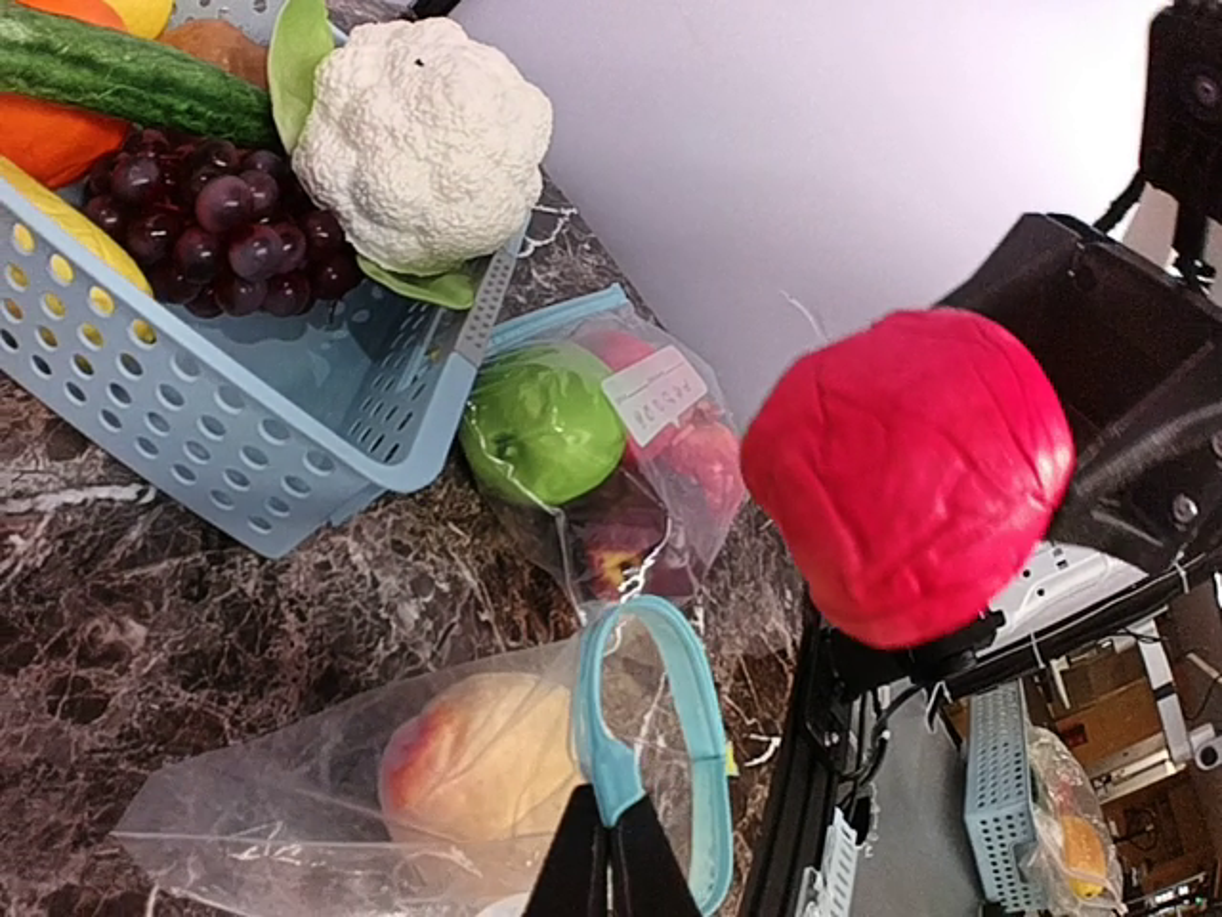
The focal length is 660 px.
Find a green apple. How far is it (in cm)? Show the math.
Location: (541, 438)
Endpoints: (520, 350), (560, 505)
Size in the image = √((560 - 520)² + (505 - 350)²) = 160 px
Physical size ≈ 7.0 cm
Depth = focal length · physical size / size in the image = 660 · 7.0 / 160 = 28.9 cm
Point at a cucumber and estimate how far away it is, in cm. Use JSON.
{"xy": [121, 67], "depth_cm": 13.9}
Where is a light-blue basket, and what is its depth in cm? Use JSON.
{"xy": [999, 816], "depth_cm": 56.1}
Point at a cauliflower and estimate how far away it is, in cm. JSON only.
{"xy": [426, 134], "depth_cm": 21.0}
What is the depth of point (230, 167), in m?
0.201
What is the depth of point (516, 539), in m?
0.309
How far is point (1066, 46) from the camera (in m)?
0.413
